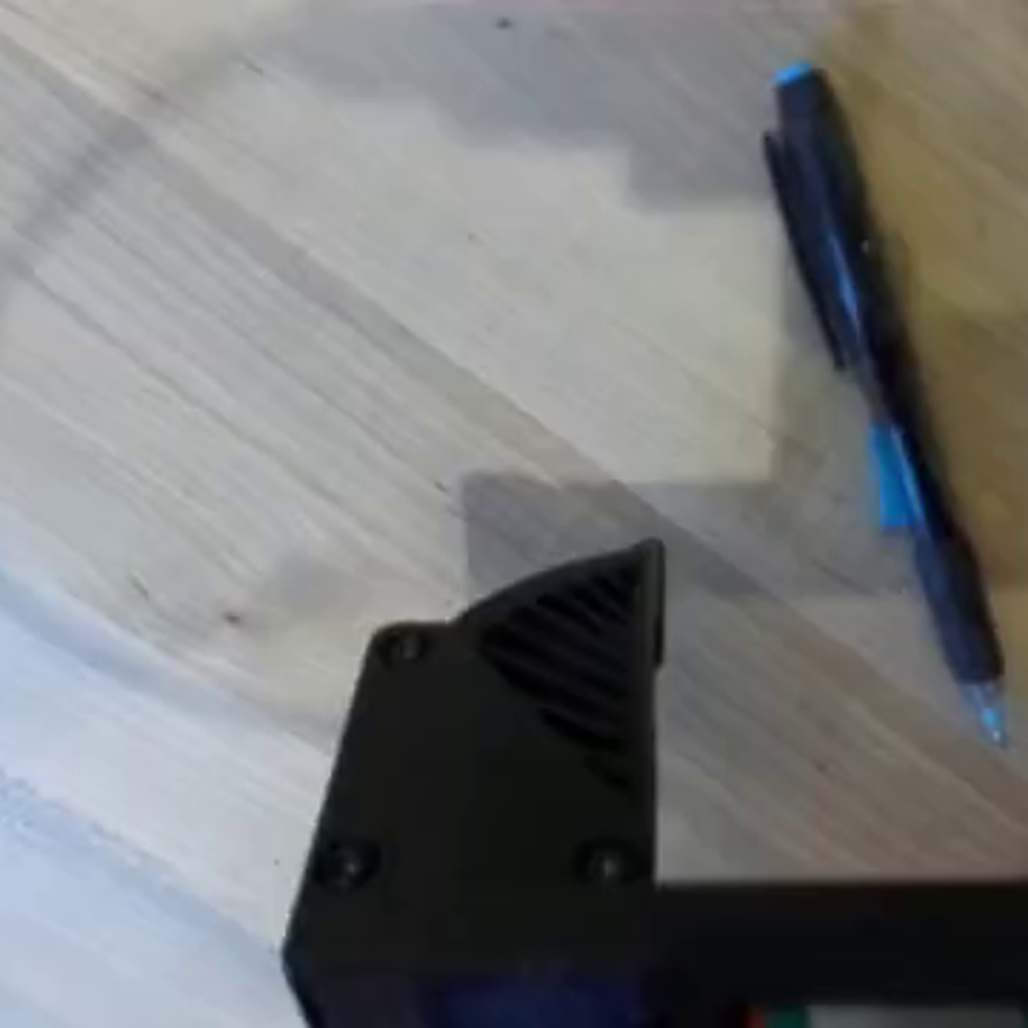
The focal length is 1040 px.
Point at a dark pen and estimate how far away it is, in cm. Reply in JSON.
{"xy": [809, 155], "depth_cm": 19.6}
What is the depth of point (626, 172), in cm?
20.2
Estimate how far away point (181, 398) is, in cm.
21.1
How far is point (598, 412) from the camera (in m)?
0.213
